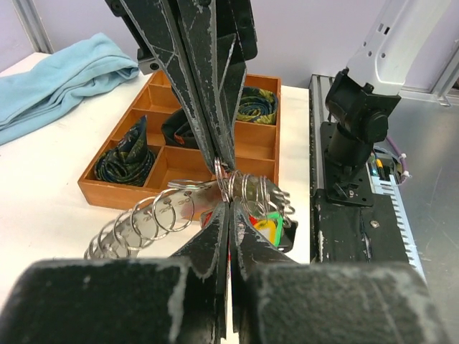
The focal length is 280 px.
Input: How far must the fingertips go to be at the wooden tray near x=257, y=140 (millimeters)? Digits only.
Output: 338
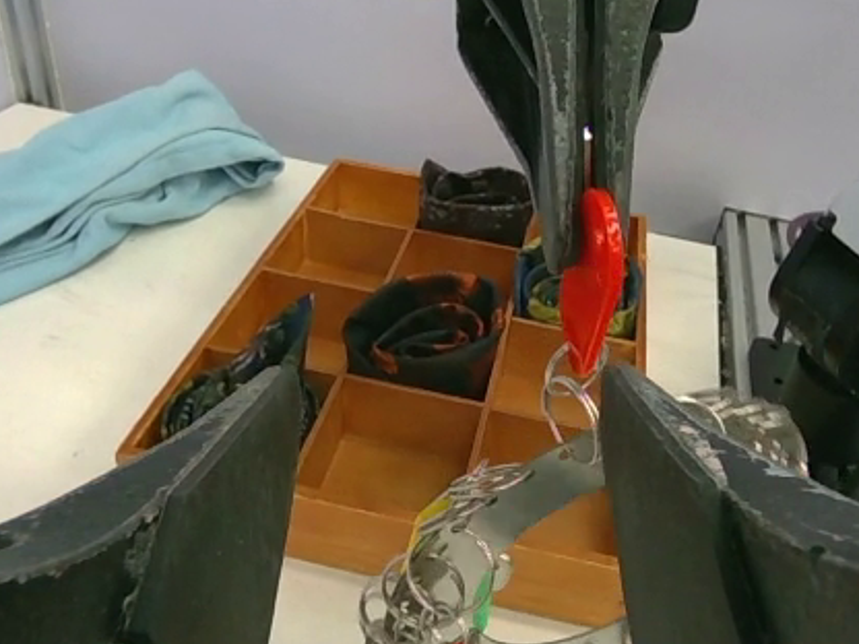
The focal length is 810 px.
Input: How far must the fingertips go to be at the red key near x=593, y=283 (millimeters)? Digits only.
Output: 33
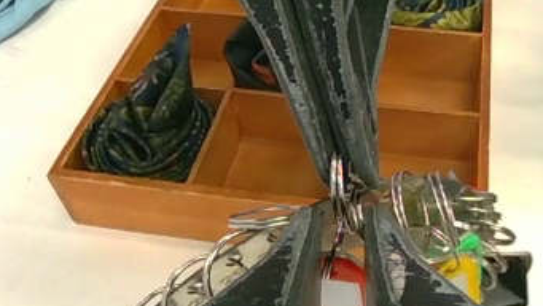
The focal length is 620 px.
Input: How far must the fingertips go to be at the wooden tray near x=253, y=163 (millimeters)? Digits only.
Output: 287
